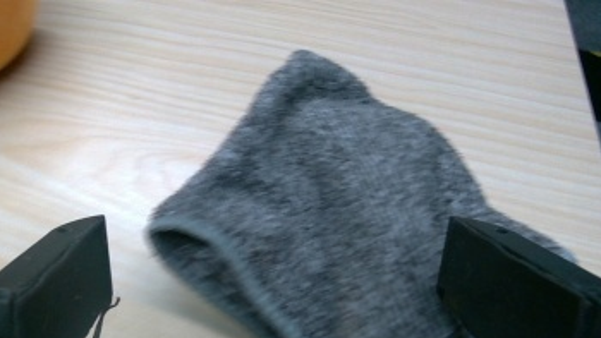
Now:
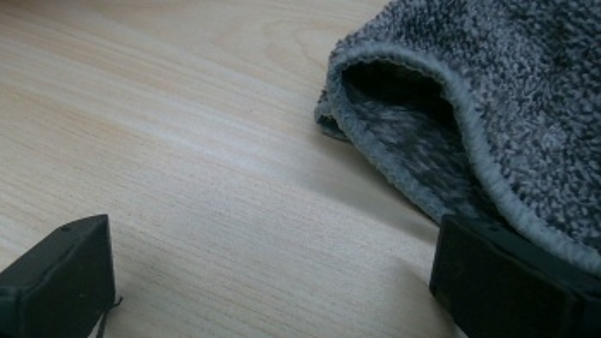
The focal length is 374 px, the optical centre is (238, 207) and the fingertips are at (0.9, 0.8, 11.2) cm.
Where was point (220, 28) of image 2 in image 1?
[100, 163]
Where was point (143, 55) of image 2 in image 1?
[36, 193]
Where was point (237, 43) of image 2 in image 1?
[113, 177]
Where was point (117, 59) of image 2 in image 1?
[15, 198]
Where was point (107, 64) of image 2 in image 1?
[6, 203]
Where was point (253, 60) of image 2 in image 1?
[124, 193]
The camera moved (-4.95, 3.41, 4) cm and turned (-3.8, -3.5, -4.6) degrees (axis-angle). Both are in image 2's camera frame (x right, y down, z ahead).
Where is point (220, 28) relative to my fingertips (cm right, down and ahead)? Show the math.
Same point in image 1: (100, 163)
Lens distortion: small
Corrected for the turn = (100, 163) rotated by (3.8, 3.5, 4.6) degrees = (129, 129)
Disparity in y = 129 - 28 = 101 px
Pixels from centre = 129 - 207 = -78 px
Depth = (focal length * move down - pixels from centre * move ahead) / disparity = (374 * 3.41 - (-78) * 4) / 101 = (1275.34 - (-312)) / 101 = 1587.34 / 101 = 15.7 cm
Right of the camera = (x - centre x) * depth / focal length = (220 - 238) * 15.7 / 374 = -0.8 cm
Down from the camera = (y - centre y) * depth / focal length = (28 - 207) * 15.7 / 374 = -7.5 cm
Offset = (right, down, depth) - fingertips = (-0.8, -7.5, 15.7) - (0.9, 0.8, 11.2) = (-1.7, -8.3, 4.5) cm
If I closed now, would that point be between the fingertips? no
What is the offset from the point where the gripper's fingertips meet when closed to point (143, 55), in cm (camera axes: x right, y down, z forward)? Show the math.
Same point in image 1: (36, 193)
Lens distortion: small
Corrected for the turn = (36, 193) rotated by (3.8, 3.5, 4.6) degrees = (66, 154)
Disparity in y = 154 - 55 = 99 px
Pixels from centre = 154 - 207 = -53 px
Depth = (focal length * move down - pixels from centre * move ahead) / disparity = (374 * 3.41 - (-53) * 4) / 99 = (1275.34 - (-212)) / 99 = 1487.34 / 99 = 15.0 cm
Right of the camera = (x - centre x) * depth / focal length = (143 - 238) * 15.0 / 374 = -3.8 cm
Down from the camera = (y - centre y) * depth / focal length = (55 - 207) * 15.0 / 374 = -6.1 cm
Offset = (right, down, depth) - fingertips = (-3.8, -6.1, 15.0) - (0.9, 0.8, 11.2) = (-4.7, -6.9, 3.8) cm
If I closed now, would that point be between the fingertips? no
